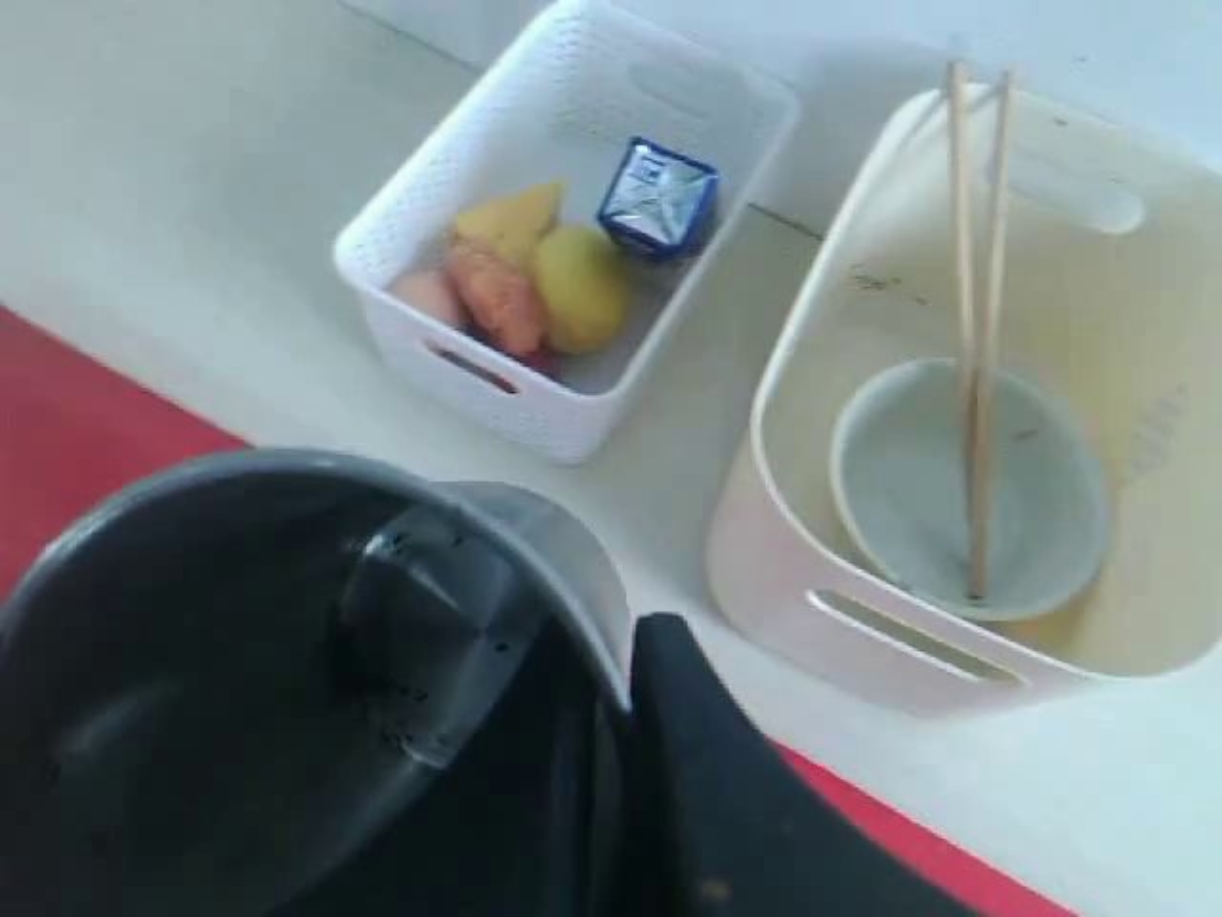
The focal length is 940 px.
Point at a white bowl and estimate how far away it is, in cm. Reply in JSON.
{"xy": [898, 497], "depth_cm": 47.1}
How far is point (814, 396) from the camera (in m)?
0.505
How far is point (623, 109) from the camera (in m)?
0.551
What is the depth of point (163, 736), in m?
0.130
